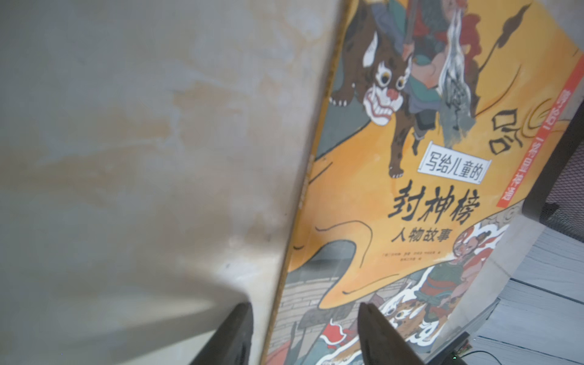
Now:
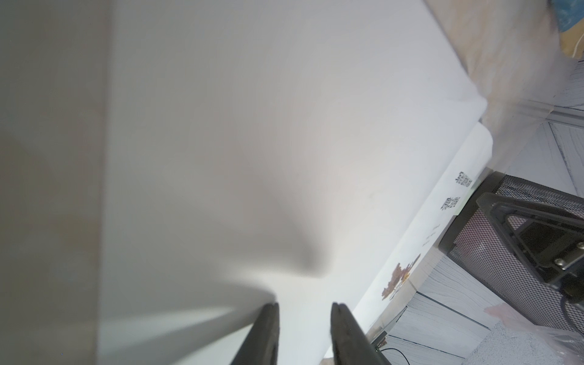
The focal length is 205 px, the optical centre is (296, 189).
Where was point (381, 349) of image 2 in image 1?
[464, 354]
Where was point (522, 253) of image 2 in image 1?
out of view
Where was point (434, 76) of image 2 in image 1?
out of view
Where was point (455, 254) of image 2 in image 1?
[558, 219]
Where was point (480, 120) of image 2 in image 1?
out of view
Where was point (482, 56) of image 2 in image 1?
out of view
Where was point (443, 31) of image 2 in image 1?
out of view
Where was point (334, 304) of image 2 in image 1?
moved
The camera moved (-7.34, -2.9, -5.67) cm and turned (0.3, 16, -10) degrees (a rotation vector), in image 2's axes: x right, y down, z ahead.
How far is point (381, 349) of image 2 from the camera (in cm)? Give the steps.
In image 1: (464, 354)
Lens distortion: small, but non-square pixels can throw off triangulation
Depth ~ 64.3 cm
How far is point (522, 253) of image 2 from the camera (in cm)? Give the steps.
In image 1: out of view, so can't triangulate
Depth ~ 19.6 cm
